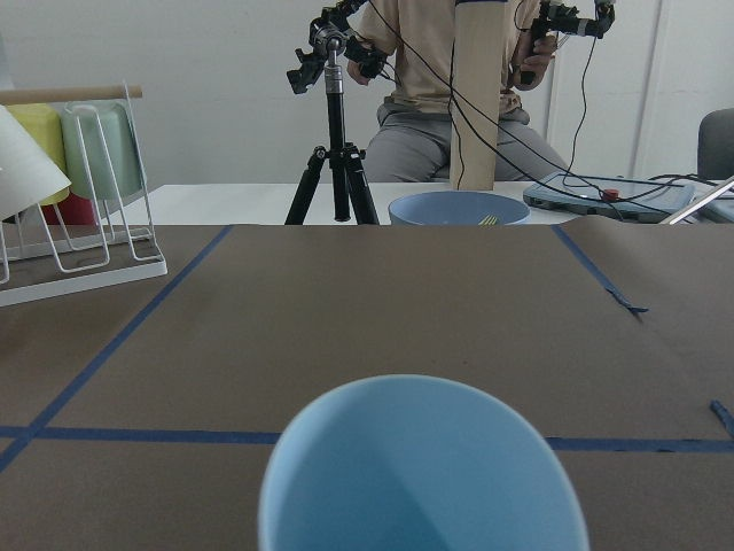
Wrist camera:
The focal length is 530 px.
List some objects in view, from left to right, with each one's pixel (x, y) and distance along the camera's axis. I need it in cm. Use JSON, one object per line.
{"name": "yellow cup", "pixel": [41, 121], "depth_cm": 48.4}
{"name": "black tripod", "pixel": [345, 164], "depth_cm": 69.5}
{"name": "blue bowl", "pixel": [442, 207], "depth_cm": 82.9}
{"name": "gray office chair", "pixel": [716, 139], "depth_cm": 158.6}

